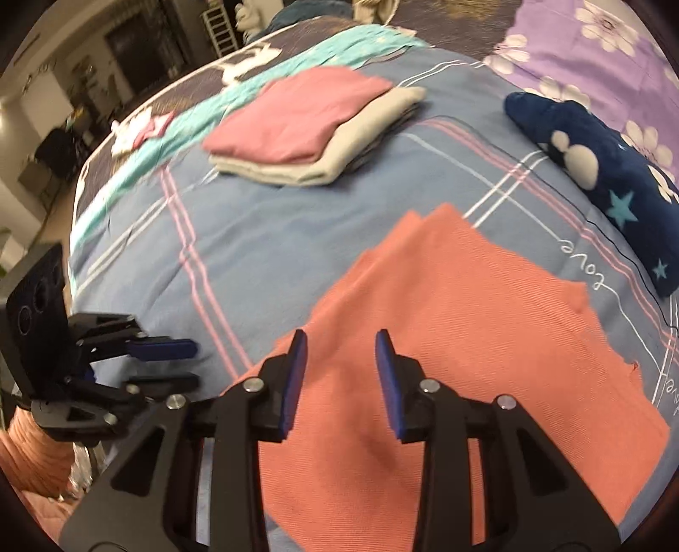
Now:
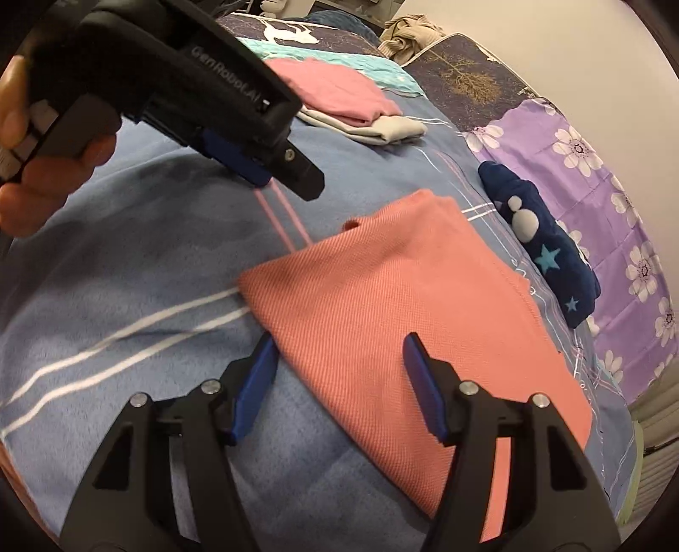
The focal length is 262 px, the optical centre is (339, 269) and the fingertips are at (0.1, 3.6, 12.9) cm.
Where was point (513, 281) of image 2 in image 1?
[553, 295]
